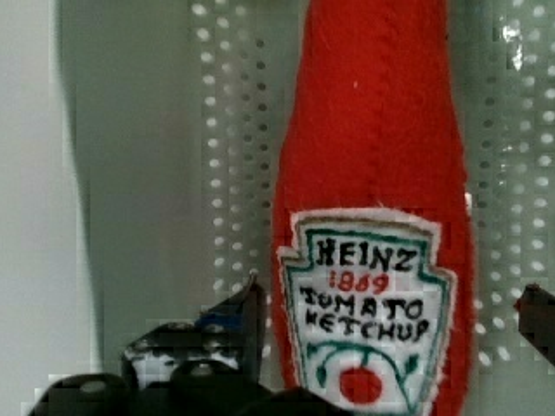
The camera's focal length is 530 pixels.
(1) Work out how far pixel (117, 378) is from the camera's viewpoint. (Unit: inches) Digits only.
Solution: 4.0
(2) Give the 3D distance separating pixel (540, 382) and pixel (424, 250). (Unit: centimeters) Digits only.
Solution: 8.9
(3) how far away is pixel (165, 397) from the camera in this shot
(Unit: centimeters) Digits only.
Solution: 10.3
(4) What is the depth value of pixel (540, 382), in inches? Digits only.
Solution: 7.9
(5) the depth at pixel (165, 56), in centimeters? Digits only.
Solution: 19.8
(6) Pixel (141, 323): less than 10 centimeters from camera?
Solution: no
